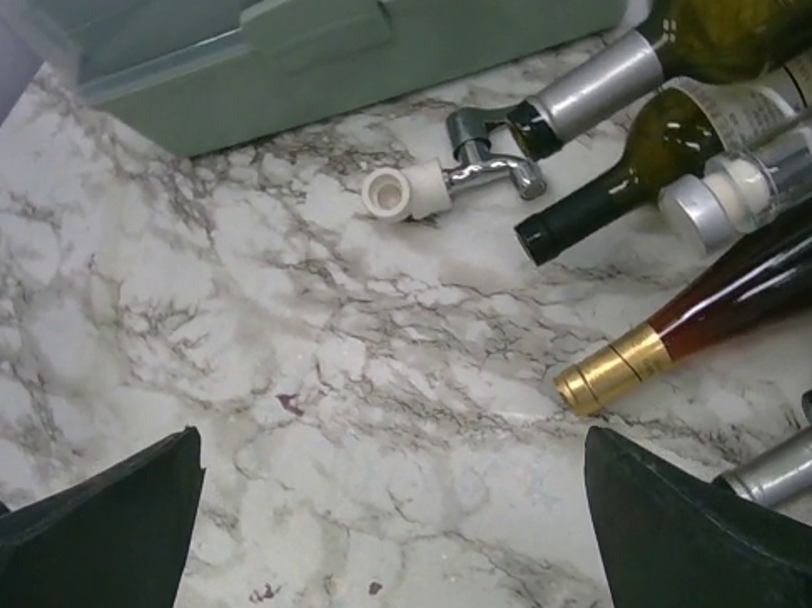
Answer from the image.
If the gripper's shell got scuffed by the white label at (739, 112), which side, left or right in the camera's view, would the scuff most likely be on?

right

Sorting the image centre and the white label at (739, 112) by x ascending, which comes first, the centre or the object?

the centre

